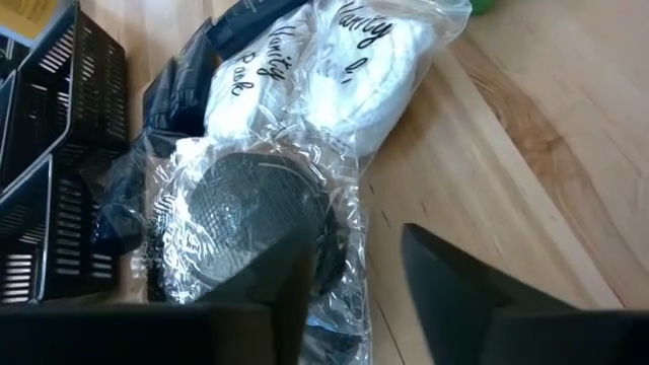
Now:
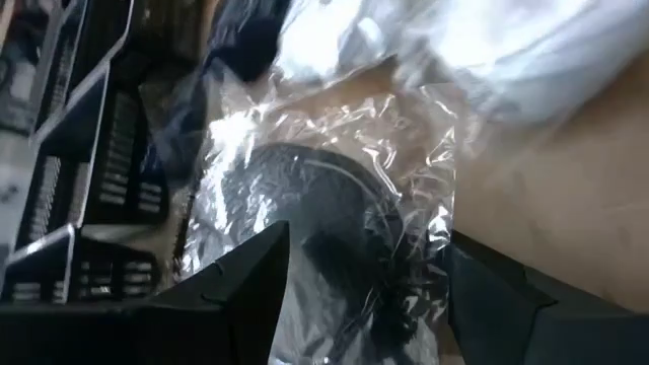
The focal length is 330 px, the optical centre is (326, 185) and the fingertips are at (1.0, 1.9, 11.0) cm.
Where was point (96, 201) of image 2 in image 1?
[54, 274]
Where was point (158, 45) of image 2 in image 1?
[93, 133]
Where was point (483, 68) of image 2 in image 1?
[331, 128]
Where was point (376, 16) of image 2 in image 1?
[268, 105]
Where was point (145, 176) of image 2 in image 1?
[97, 246]
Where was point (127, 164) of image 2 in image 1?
[77, 239]
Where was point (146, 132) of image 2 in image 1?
[90, 209]
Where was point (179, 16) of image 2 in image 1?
[111, 105]
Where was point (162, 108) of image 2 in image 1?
[103, 185]
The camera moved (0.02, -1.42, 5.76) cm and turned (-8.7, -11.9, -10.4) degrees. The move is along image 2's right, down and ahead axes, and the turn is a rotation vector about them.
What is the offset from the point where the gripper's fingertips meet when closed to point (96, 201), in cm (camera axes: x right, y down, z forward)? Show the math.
Same point in image 1: (54, 274)
Lens distortion: small
Without the rotation = (54, 274) rotated by (8.7, 11.9, 10.4) degrees = (151, 177)
Parallax in x = 151 - 96 = 55 px
Pixels from centre = 151 - 326 = -175 px
Depth = (focal length × move right - pixels from centre × move ahead) / parallax = (330 × 0.02 - (-175) × 5.76) / 55 = (6.6 - (-1008)) / 55 = 1014.6 / 55 = 18.4 cm
Right of the camera ≈ -13.0 cm
Down from the camera ≈ 0.9 cm
From the fingertips = (right, down, depth) - fingertips = (-13.0, 0.9, 18.4) - (1.0, 1.9, 11.0) = (-14.0, -1.0, 7.4) cm
Would the fingertips close on that exact spot? no
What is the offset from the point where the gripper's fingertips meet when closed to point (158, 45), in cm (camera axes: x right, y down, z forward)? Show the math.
Same point in image 1: (93, 133)
Lens distortion: small
Without the rotation = (93, 133) rotated by (8.7, 11.9, 10.4) degrees = (192, 56)
Parallax in x = 192 - 158 = 34 px
Pixels from centre = 192 - 326 = -134 px
Depth = (focal length × move right - pixels from centre × move ahead) / parallax = (330 × 0.02 - (-134) × 5.76) / 34 = (6.6 - (-771.84)) / 34 = 778.44 / 34 = 22.9 cm
Right of the camera ≈ -11.8 cm
Down from the camera ≈ -9.9 cm
From the fingertips = (right, down, depth) - fingertips = (-11.8, -9.9, 22.9) - (1.0, 1.9, 11.0) = (-12.8, -11.8, 11.9) cm
Would the fingertips close on that exact spot? no
